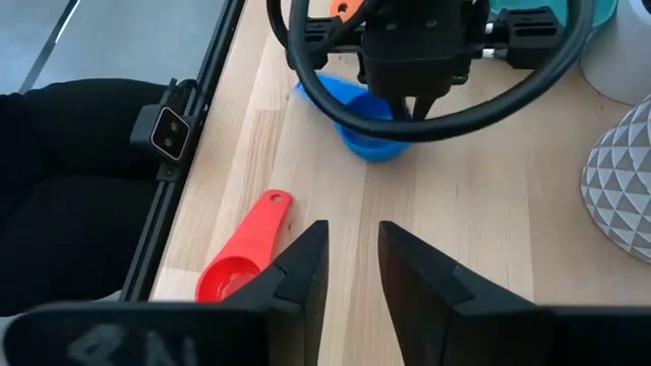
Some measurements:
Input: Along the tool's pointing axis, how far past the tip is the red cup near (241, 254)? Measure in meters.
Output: Approximately 0.136 meters.
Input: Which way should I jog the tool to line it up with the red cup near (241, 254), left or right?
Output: The answer is left.
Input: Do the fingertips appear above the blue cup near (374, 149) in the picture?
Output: No.
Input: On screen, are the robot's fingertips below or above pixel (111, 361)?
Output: In the picture, the robot's fingertips are above pixel (111, 361).
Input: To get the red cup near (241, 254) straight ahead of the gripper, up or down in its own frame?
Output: Go down.
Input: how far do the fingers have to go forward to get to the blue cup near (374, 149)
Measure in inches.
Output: Roughly 7.2 inches.
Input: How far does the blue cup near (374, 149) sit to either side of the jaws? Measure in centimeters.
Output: Just about 3.3 centimeters right.
